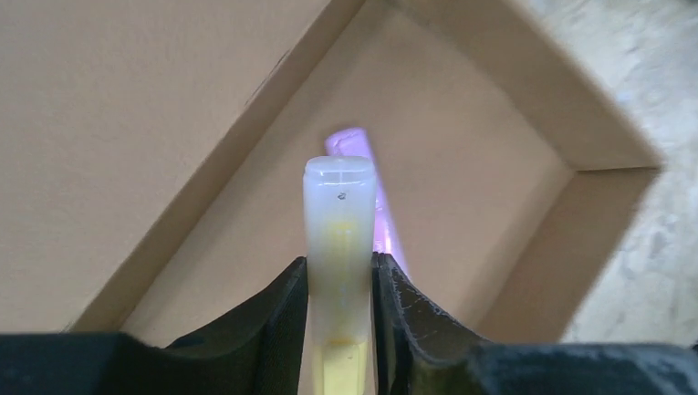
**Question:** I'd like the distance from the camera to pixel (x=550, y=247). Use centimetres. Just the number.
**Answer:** 24

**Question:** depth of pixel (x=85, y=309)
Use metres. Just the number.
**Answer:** 0.15

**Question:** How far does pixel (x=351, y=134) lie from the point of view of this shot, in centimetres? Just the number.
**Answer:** 21

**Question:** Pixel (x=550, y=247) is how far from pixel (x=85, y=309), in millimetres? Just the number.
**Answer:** 242

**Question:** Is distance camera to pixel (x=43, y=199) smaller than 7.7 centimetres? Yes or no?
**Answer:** No

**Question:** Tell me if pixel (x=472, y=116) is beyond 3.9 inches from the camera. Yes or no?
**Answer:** Yes

